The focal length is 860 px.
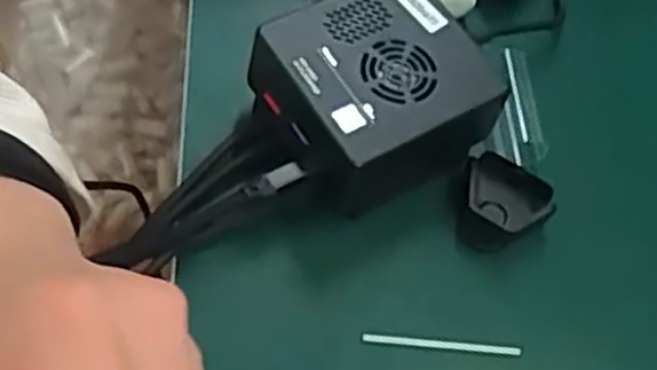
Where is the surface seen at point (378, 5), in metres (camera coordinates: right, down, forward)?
(0.020, -0.073, 0.349)

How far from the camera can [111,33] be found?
104.2 centimetres

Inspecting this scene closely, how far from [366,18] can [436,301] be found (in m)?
0.115

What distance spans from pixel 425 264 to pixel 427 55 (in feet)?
0.271

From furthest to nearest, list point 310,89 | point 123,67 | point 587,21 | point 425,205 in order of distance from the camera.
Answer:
point 123,67 → point 587,21 → point 425,205 → point 310,89

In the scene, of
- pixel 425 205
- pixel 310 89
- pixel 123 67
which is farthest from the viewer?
pixel 123 67

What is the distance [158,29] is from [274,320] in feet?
2.509

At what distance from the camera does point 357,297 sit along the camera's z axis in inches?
13.25

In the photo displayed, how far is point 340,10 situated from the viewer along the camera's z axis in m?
0.345

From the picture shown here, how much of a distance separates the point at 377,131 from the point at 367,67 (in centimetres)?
3.1

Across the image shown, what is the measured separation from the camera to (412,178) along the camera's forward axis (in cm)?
36.3

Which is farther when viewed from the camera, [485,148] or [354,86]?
[485,148]

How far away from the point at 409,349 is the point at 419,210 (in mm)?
59

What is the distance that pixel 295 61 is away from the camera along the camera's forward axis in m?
0.329

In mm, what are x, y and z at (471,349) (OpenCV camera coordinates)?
(54, 63, 335)

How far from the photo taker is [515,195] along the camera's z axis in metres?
0.362

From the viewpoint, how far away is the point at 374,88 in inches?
13.00

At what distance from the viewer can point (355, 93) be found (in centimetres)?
32.8

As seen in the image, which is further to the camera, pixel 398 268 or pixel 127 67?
pixel 127 67

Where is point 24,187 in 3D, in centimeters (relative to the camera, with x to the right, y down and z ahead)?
(-9.1, 0.1, 25.5)

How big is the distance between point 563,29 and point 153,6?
705 millimetres

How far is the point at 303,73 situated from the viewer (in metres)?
0.326

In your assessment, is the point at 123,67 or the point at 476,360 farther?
the point at 123,67
